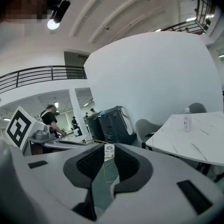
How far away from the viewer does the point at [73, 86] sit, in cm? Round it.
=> 247 cm
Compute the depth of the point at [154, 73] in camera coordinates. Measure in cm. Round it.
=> 121 cm
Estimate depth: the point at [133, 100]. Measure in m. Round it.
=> 1.71 m
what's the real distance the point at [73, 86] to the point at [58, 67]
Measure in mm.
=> 1348 mm
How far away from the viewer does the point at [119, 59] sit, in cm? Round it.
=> 161 cm
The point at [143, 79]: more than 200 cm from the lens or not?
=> nope
